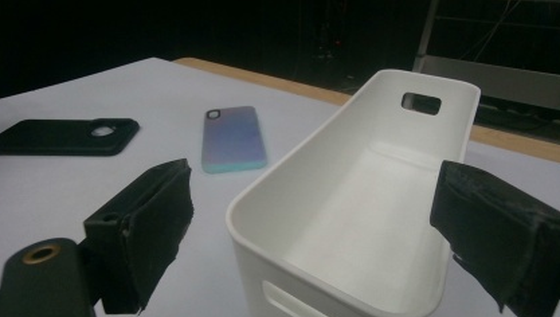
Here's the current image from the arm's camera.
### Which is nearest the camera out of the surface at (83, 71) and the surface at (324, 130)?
surface at (324, 130)

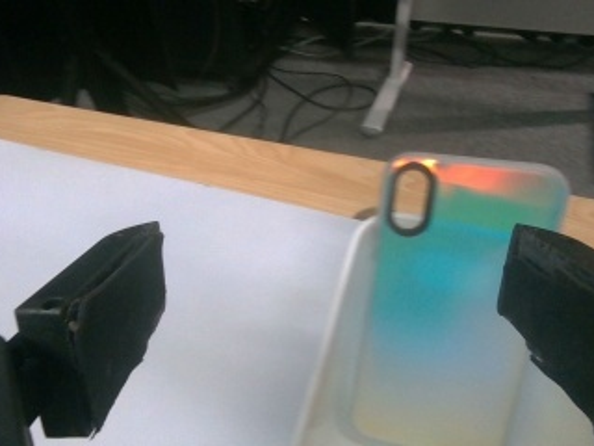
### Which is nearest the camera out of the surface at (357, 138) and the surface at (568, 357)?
surface at (568, 357)

